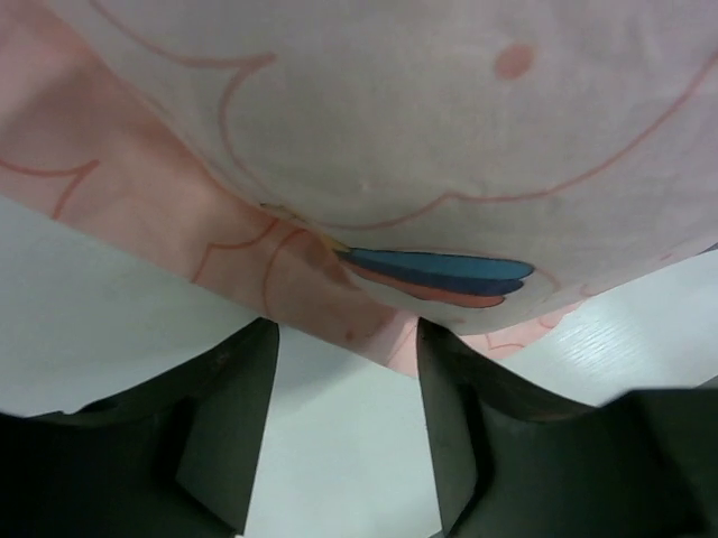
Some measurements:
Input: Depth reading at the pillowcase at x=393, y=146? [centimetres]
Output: In camera coordinates, the pillowcase at x=393, y=146 has a depth of 6.1 centimetres.
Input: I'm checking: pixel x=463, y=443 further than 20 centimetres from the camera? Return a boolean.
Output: false
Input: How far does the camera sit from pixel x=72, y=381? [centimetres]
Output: In this image, the depth of pixel x=72, y=381 is roughly 14.1 centimetres.
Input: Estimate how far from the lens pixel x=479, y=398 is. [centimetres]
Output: In this image, the depth of pixel x=479, y=398 is roughly 7.8 centimetres.
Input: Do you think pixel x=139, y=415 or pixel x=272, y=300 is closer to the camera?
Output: Comparing pixel x=139, y=415 and pixel x=272, y=300, the smaller distance from the camera belongs to pixel x=139, y=415.
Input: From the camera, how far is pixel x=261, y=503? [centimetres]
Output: The range from the camera to pixel x=261, y=503 is 22.1 centimetres.
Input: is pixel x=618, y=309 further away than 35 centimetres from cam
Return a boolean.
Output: false
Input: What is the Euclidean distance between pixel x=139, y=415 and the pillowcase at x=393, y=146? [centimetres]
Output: A straight line from pixel x=139, y=415 to the pillowcase at x=393, y=146 would be 5.5 centimetres long.
